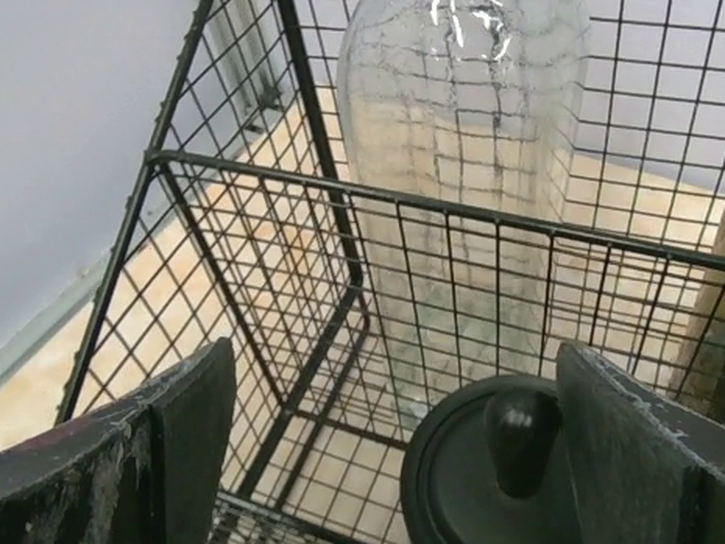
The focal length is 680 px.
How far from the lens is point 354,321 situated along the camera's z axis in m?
0.39

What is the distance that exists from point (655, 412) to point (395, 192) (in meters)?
0.09

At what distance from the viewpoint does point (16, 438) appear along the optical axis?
1.241ft

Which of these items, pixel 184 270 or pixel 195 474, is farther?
pixel 184 270

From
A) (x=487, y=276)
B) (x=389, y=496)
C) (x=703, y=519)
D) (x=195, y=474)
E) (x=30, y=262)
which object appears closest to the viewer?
(x=703, y=519)

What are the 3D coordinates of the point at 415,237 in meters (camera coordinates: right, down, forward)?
(0.015, -0.010, 0.188)

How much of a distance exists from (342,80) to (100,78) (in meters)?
0.36

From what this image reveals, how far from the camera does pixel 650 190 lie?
40.9 cm

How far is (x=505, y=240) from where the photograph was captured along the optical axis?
0.584ft

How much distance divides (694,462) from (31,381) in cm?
39.7

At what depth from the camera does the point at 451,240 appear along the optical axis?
18.2cm

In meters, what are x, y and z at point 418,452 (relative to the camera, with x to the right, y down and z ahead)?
(0.015, 0.047, 0.177)

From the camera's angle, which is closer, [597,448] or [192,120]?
[597,448]

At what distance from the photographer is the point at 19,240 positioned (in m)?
0.47

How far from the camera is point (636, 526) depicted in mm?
97

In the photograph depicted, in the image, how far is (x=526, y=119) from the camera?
155mm

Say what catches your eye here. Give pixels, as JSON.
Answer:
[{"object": "clear bottle", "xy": [460, 91]}]
